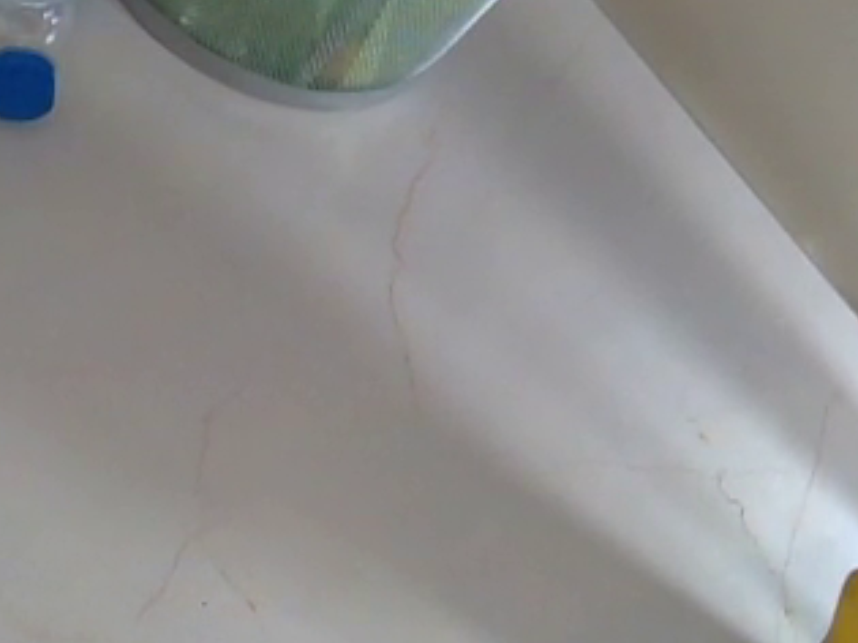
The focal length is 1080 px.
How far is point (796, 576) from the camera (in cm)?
54.4
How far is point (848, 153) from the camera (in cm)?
71.7
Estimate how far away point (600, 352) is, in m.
0.559
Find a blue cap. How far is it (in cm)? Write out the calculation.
Position in the image: (17, 80)
Edge pixels: (19, 50), (19, 121)
Apparent size = 121 - 50 = 71 px
True size ~ 3.1 cm
Depth = focal length * true size / apparent size = 1080 * 3.1 / 71 = 47.2 cm
